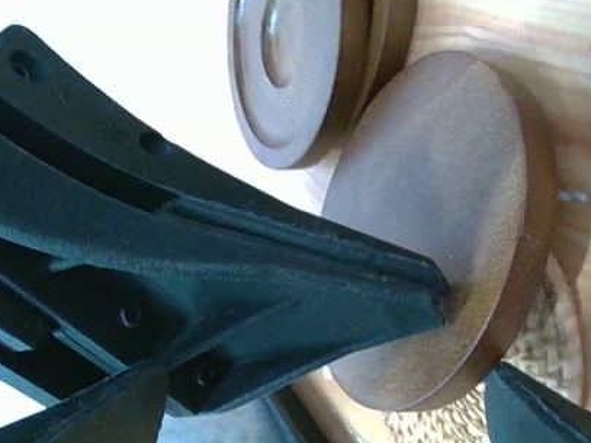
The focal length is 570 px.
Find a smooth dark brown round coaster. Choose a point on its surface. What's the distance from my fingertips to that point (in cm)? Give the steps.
Where the fingertips would meet: at (321, 376), depth ≈ 14.9 cm
Smooth dark brown round coaster: at (445, 175), depth ≈ 15.6 cm
Forward = object depth − fingertip depth = 15.6 − 14.9 = 0.7 cm
Right of the fingertips ≈ 3.4 cm
Down from the fingertips ≈ -5.5 cm
Distance = √(forward² + right² + down²) = √(0.7² + 3.4² + (-5.5)²) = 6.5 cm
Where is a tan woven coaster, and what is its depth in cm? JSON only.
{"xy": [445, 442], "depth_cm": 19.9}
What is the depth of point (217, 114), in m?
0.375
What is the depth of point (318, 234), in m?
0.137
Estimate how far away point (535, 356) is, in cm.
16.1
